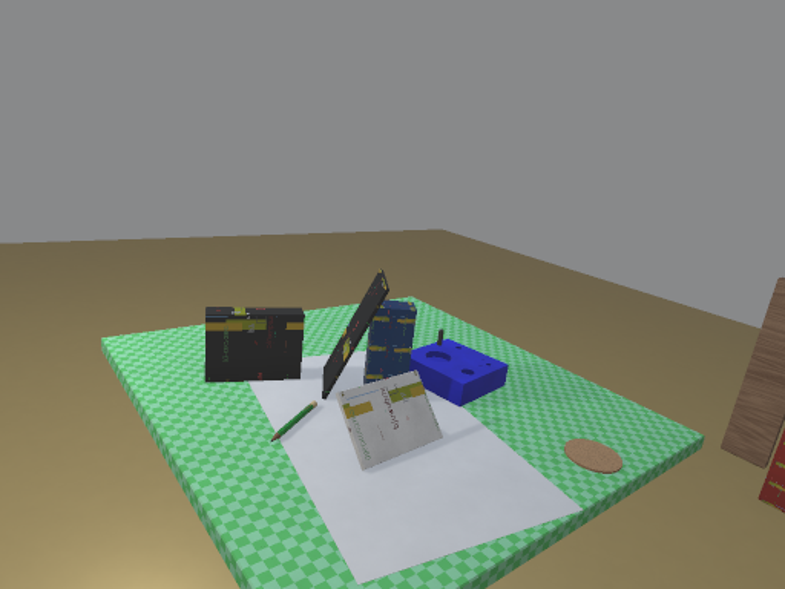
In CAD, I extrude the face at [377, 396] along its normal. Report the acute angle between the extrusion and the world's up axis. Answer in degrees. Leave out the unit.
47
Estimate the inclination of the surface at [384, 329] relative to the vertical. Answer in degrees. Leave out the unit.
0
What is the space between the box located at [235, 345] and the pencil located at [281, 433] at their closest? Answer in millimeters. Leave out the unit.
97
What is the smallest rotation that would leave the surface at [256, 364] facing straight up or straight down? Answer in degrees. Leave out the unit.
90
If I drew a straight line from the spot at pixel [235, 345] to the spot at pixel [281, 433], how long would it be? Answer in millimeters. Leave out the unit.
207
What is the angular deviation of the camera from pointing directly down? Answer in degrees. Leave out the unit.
73
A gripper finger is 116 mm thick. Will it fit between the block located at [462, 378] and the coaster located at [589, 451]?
Yes.
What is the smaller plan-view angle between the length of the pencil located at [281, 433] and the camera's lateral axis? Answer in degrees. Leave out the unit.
69
